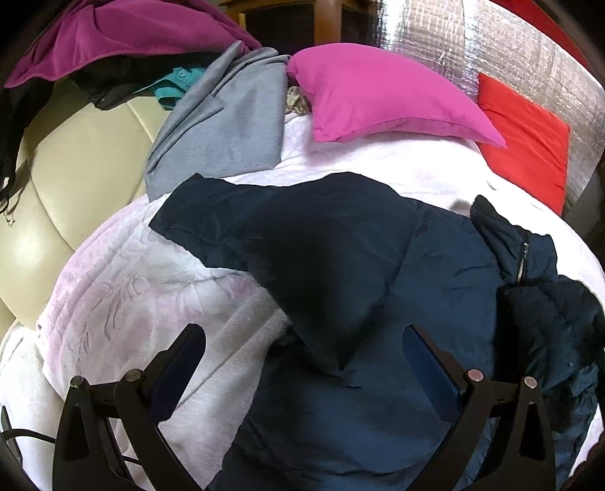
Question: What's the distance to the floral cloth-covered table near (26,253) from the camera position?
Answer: I can't spot any floral cloth-covered table.

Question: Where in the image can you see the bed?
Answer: (124,294)

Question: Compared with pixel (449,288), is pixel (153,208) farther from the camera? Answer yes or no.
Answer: yes

